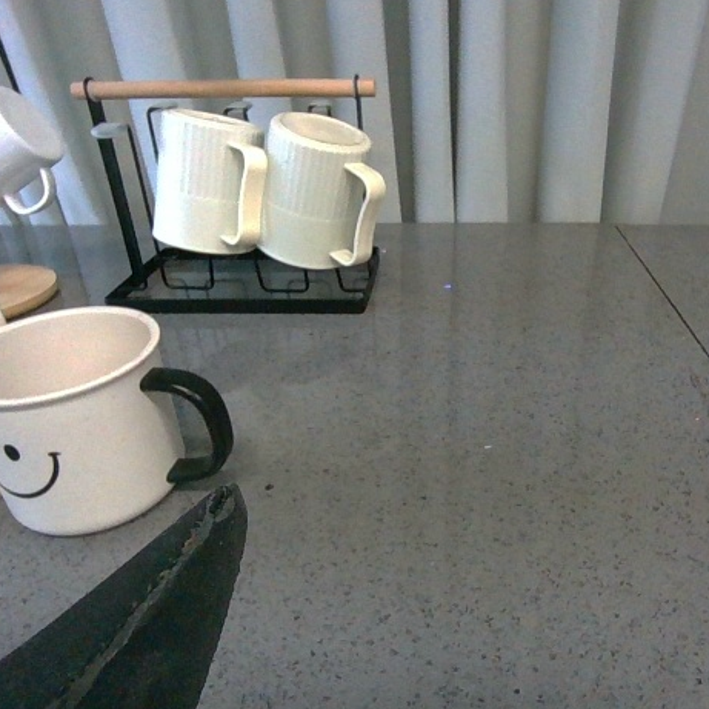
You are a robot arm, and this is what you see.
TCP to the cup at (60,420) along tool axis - 5.5 inches.
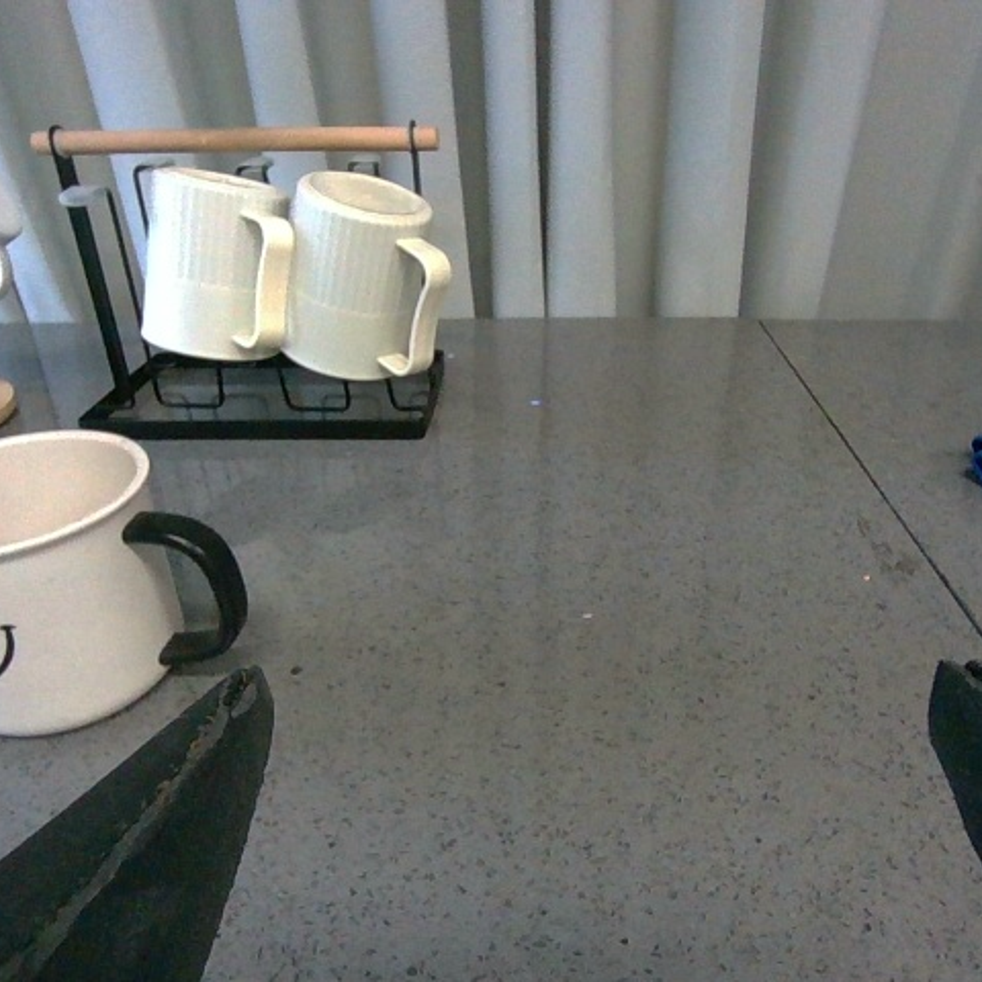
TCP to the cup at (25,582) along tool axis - 5.6 inches.
